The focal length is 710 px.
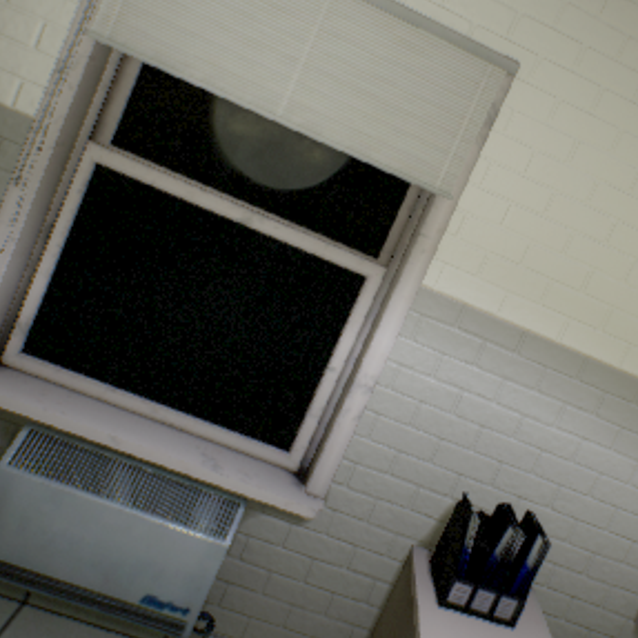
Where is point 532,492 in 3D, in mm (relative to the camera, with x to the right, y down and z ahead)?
(819, 654, 2646)

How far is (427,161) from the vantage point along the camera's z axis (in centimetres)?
235

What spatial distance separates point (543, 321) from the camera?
8.19ft

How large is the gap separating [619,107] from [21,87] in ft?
6.53

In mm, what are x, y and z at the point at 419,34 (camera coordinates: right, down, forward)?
(334, -942, 2262)

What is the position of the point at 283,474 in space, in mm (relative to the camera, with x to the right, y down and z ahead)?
(-104, 566, 2769)

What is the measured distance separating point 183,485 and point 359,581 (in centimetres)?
74

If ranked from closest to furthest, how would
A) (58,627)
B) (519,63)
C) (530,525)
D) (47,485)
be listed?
(519,63), (530,525), (47,485), (58,627)

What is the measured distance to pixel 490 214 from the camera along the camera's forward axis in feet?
7.97

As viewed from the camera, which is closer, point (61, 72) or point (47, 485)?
point (61, 72)

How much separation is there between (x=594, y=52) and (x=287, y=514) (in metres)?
1.99

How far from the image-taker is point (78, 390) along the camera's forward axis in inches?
111

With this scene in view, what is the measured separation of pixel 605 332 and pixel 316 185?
1.20 metres

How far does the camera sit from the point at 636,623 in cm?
271

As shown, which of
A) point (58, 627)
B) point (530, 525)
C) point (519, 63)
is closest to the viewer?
point (519, 63)

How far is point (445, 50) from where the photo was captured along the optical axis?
2.27 m

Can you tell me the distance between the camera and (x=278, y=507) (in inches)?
108

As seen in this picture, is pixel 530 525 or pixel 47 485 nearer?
pixel 530 525

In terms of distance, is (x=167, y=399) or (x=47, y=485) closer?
(x=47, y=485)

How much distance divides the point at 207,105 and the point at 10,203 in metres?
0.71

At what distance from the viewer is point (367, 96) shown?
2.32 meters

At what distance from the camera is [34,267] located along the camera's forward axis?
2.70 metres

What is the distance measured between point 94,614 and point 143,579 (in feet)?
1.01
